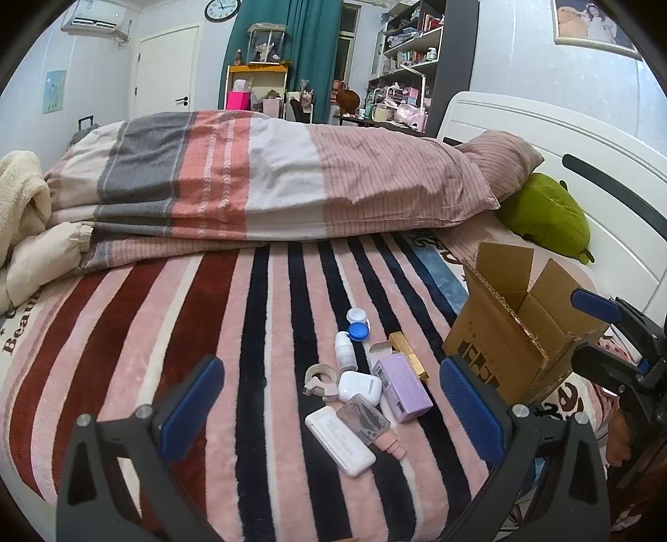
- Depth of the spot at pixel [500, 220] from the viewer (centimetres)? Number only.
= 67.9
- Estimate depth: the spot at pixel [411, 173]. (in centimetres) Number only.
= 53.8
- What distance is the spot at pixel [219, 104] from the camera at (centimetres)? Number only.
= 209.9
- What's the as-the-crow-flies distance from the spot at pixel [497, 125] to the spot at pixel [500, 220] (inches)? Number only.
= 23.7
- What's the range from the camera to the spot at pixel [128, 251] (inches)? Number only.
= 15.5
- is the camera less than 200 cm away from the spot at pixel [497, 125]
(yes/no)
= yes
